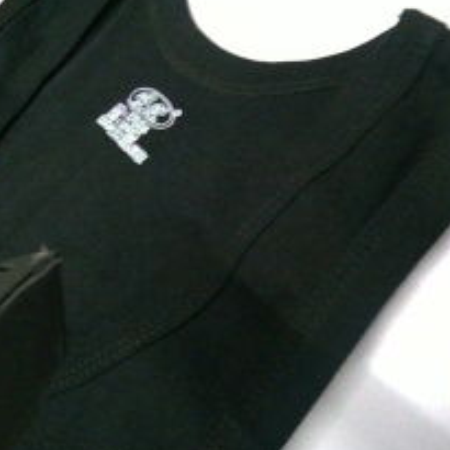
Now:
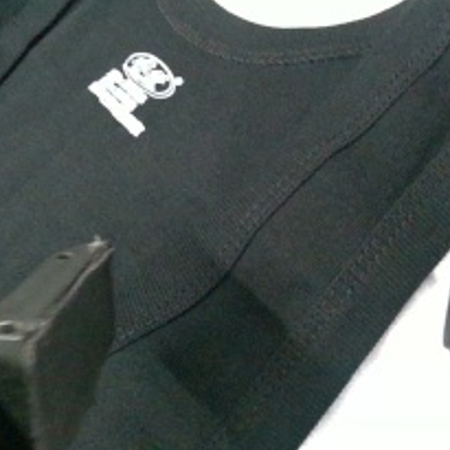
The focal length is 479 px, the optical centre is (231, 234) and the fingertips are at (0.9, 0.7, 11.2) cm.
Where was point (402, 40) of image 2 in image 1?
[377, 72]
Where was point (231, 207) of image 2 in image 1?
[225, 226]
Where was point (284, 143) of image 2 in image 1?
[272, 168]
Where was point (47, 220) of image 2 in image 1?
[60, 242]
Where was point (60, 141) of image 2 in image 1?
[71, 170]
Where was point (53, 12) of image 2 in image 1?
[64, 51]
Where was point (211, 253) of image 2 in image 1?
[207, 269]
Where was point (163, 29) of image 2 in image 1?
[163, 66]
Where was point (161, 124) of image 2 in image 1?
[162, 152]
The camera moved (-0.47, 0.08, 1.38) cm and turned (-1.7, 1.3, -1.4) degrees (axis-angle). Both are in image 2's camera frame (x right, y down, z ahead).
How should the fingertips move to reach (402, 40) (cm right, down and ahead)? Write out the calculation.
Same point in image 1: (377, 72)
Lens distortion: small
Without the rotation = (377, 72) rotated by (1.7, -1.3, 1.4) degrees = (371, 61)
Parallax in x = 371 − 402 = -31 px
Pixels from centre = 371 − 231 = 140 px
Depth = (focal length × move right − pixels from centre × move ahead) / parallax = (479 × (-0.47) − 140 × 1.38) / (-31) = (-225.13 − 193.2) / (-31) = -418.33 / (-31) = 13.5 cm
Right of the camera = (x − centre x) × depth / focal length = (402 − 231) × 13.5 / 479 = 4.8 cm
Down from the camera = (y − centre y) × depth / focal length = (40 − 234) × 13.5 / 479 = -5.5 cm
From the fingertips = (right, down, depth) − fingertips = (4.8, -5.5, 13.5) − (0.9, 0.7, 11.2) = (3.9, -6.2, 2.3) cm
Between the fingers? no
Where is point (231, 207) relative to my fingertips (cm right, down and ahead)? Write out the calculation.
Same point in image 1: (225, 226)
Lens distortion: small
Without the rotation = (225, 226) rotated by (1.7, -1.3, 1.4) degrees = (214, 211)
Parallax in x = 214 − 231 = -17 px
Pixels from centre = 214 − 231 = -17 px
Depth = (focal length × move right − pixels from centre × move ahead) / parallax = (479 × (-0.47) − (-17) × 1.38) / (-17) = (-225.13 − (-23.46)) / (-17) = -201.67 / (-17) = 11.9 cm
Right of the camera = (x − centre x) × depth / focal length = (231 − 231) × 11.9 / 479 = 0.0 cm
Down from the camera = (y − centre y) × depth / focal length = (207 − 234) × 11.9 / 479 = -0.7 cm
From the fingertips = (right, down, depth) − fingertips = (0.0, -0.7, 11.9) − (0.9, 0.7, 11.2) = (-0.9, -1.4, 0.7) cm
Between the fingers? maybe
